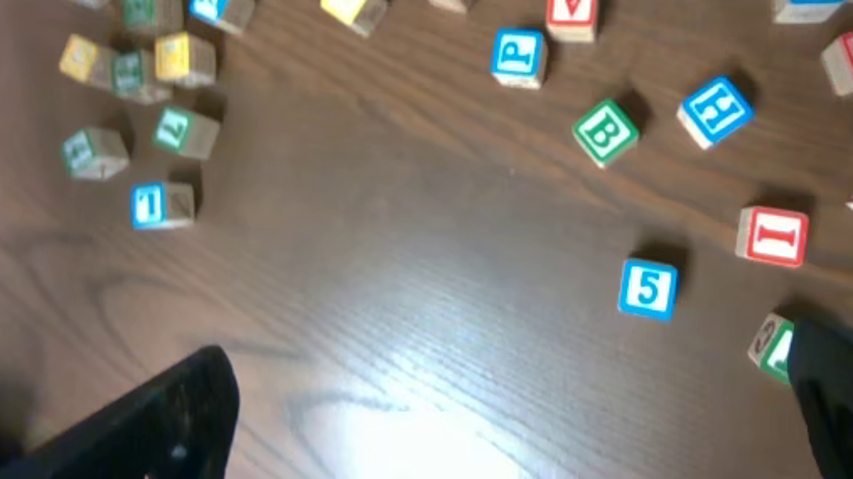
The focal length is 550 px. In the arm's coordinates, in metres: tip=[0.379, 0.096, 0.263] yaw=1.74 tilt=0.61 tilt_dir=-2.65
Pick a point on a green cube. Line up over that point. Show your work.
Green cube: at (604, 132)
Going straight down, the gripper lands at: (583, 286)
Gap right in the picture ≈ 0.016 m
Gap up in the picture ≈ 0.094 m
Picture right, in the arm's axes = (cos(yaw), sin(yaw)) = (cos(1.74), sin(1.74)) = (-0.168, 0.986)
Picture up, in the arm's axes = (-sin(yaw), cos(yaw)) = (-0.986, -0.168)
Move = gap right * picture right + gap up * picture up = 0.016 * (-0.168, 0.986) + 0.094 * (-0.986, -0.168) = (-0.095, 0.000) m
Goal = tip + move = (0.379, 0.096) + (-0.095, 0.000) = (0.284, 0.096) m
Distance to move = sqrt((-0.095)^2 + 0.000^2) = 0.095 m
Lined up already (within 0.02 m)? 0.095 >= 0.02, so no
